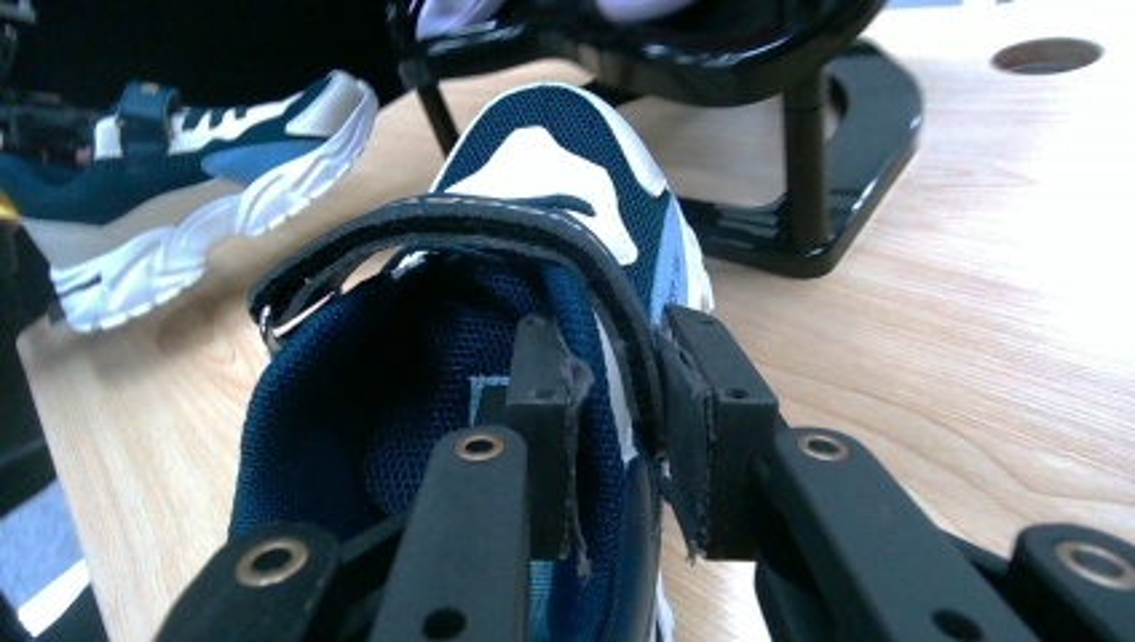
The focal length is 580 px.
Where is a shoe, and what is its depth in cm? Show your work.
Pixel: (199, 177)
Edge pixels: (42, 251), (354, 79)
Apparent size = √((354 − 42)² + (251 − 79)²) = 356 px
True size ≈ 19.7 cm
Distance = focal length × true size / apparent size = 580 × 19.7 / 356 = 32.1 cm
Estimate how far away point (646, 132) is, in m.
0.406
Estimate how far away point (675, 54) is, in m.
0.214
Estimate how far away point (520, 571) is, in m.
0.053
